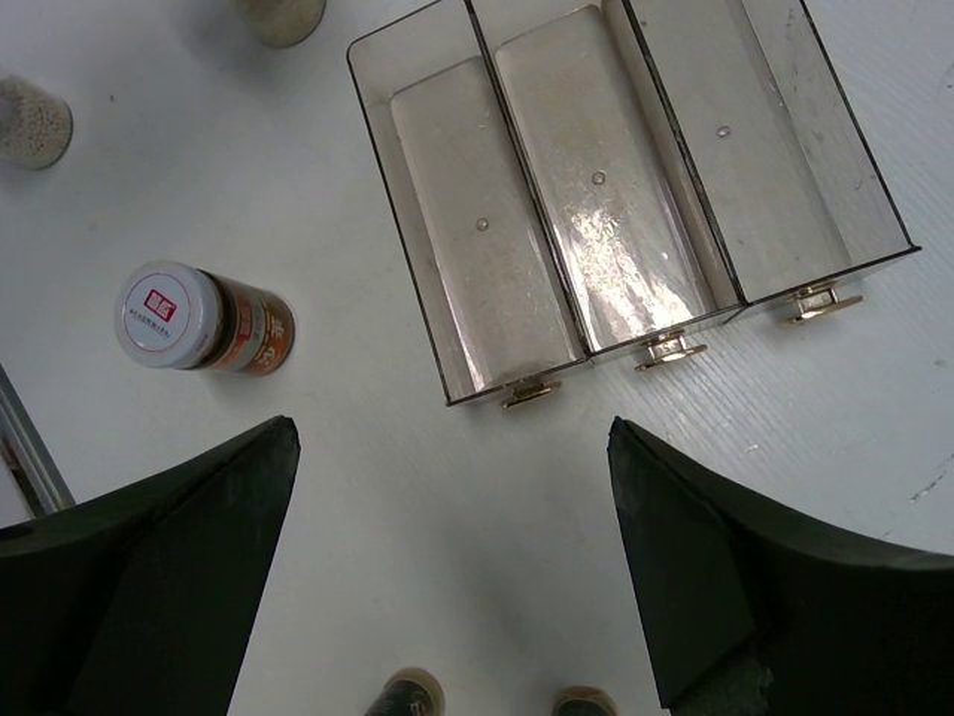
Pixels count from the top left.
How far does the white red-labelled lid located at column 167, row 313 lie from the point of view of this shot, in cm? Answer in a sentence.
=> The distance between the lens and the white red-labelled lid located at column 167, row 313 is 32.2 cm.
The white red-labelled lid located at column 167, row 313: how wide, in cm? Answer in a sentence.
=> The white red-labelled lid located at column 167, row 313 is roughly 6.2 cm across.
